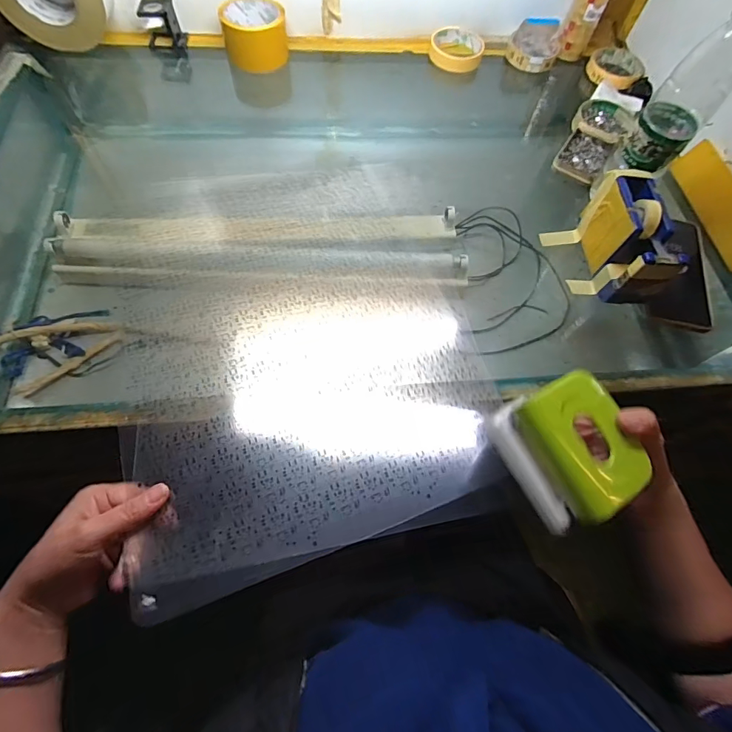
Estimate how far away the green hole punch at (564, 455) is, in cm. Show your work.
Endpoints: (533, 391), (611, 518)
Actual span ~ 11.4 cm
Span in pixels = sqrt((611 - 533)**2 + (518 - 391)**2) = 149 px
Focal length ~ 410 px
Distance from the camera = focal length * actual span / span in pixels = 410 * 11.4 / 149 = 31.4 cm
